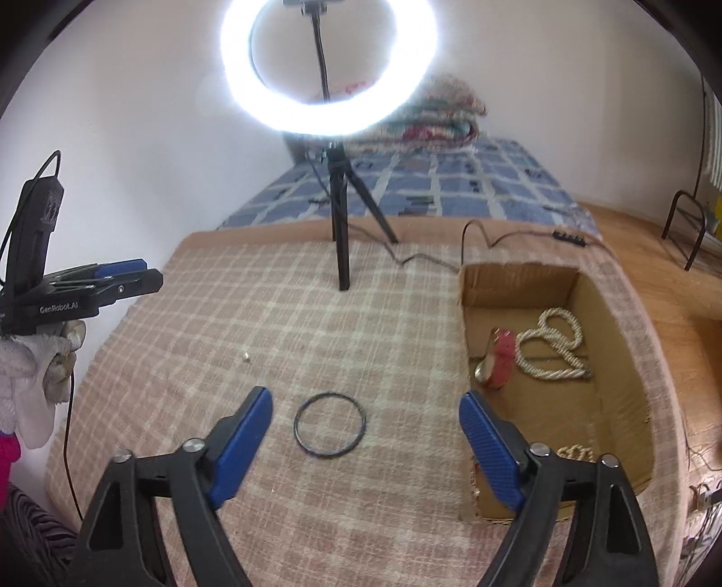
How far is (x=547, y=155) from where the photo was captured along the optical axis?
3.634ft

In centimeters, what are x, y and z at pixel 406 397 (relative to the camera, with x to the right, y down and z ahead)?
(4.3, 8.1, 26.2)

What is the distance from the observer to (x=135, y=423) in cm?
26.7

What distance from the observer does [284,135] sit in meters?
0.949

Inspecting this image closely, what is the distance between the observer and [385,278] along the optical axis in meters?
0.393

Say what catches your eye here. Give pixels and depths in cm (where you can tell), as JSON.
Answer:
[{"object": "black tripod", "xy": [341, 252], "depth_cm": 38.5}, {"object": "cardboard box", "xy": [632, 406]}, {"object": "pearl rope necklace", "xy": [557, 345]}, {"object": "thin black bangle", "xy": [329, 432]}]

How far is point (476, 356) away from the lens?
274 mm

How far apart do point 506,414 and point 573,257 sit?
327 mm

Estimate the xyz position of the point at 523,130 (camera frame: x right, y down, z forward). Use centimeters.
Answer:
(86.0, -98.1, 106.3)

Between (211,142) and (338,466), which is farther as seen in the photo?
(211,142)

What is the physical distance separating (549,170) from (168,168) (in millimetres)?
1745

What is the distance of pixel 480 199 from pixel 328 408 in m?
0.580

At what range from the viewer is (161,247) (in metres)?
0.544

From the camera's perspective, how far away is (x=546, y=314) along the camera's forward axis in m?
0.284

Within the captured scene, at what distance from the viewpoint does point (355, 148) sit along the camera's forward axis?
967 millimetres

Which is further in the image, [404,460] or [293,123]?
[293,123]

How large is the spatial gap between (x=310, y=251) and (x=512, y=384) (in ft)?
1.249

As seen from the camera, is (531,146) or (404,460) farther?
(531,146)
